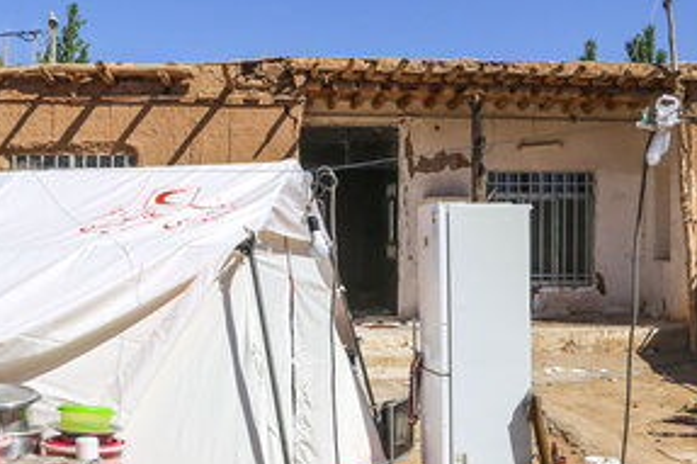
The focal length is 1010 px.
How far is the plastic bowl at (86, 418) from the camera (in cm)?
461.3
